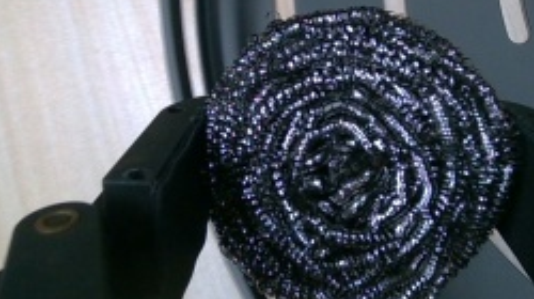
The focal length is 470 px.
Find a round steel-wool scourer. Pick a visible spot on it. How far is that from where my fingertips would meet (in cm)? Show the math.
Where the fingertips would meet: pixel (339, 120), depth ~ 11.2 cm
Round steel-wool scourer: pixel (362, 131), depth ~ 6.7 cm
Ahead = object depth - fingertip depth = 6.7 - 11.2 = -4.5 cm
Right of the fingertips ~ 0.0 cm
Down from the fingertips ~ -0.1 cm
Distance = sqrt(ahead**2 + right**2 + down**2) = sqrt((-4.5)**2 + 0.0**2 + (-0.1)**2) = 4.5 cm
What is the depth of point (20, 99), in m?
0.18
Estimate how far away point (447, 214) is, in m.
0.07
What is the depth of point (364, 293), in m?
0.07
